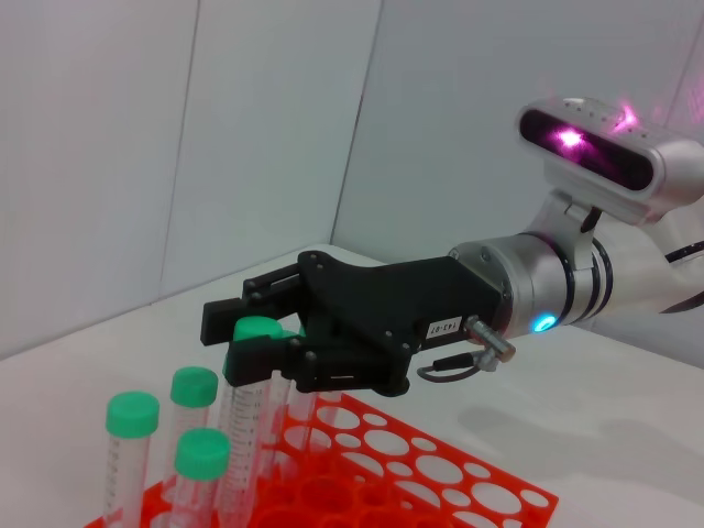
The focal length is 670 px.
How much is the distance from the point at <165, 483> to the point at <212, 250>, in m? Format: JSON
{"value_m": 0.434}
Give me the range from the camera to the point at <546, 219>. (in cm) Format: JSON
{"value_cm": 41.2}
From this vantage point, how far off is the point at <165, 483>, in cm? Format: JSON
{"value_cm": 32.3}
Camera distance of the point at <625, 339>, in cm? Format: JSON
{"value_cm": 91.8}
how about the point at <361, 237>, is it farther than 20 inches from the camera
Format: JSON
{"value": true}
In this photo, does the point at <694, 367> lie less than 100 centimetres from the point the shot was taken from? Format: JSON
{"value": true}
